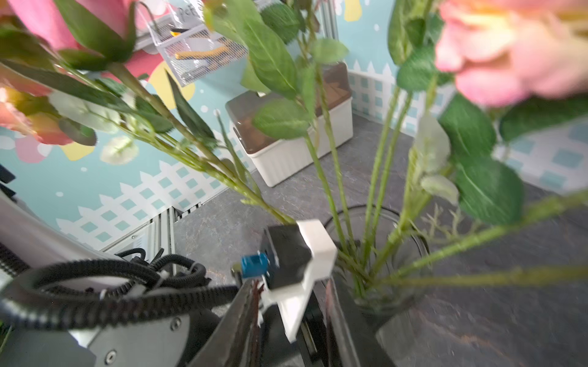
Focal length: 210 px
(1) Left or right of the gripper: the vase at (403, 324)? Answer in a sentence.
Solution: To reach the vase at (403, 324), the hand has to go right.
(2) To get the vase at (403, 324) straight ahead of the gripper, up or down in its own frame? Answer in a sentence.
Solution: In the tool frame, pointing straight at the vase at (403, 324) requires the gripper to move down.
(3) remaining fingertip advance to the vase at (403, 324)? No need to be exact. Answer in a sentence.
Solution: The approach-axis offset between the TCP and the vase at (403, 324) is 13 centimeters.
